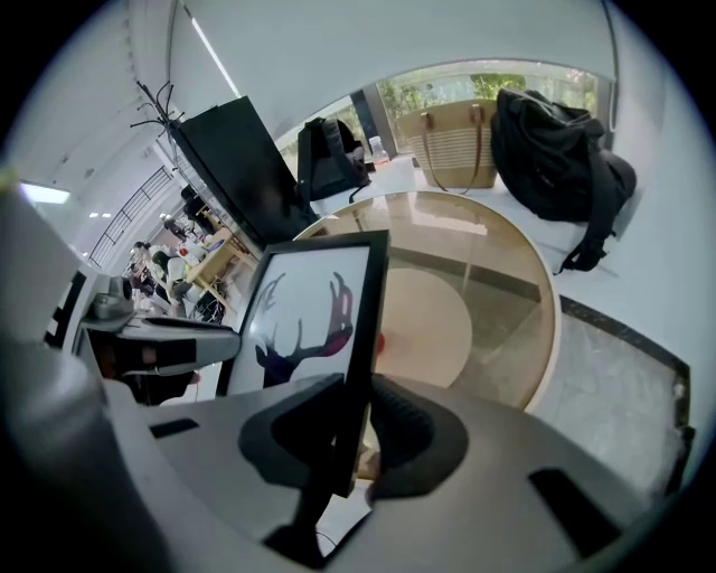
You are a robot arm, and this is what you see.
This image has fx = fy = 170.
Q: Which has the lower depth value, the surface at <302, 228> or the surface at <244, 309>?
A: the surface at <244, 309>
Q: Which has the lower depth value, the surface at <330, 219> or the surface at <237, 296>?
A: the surface at <330, 219>
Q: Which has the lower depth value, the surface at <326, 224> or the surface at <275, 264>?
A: the surface at <275, 264>
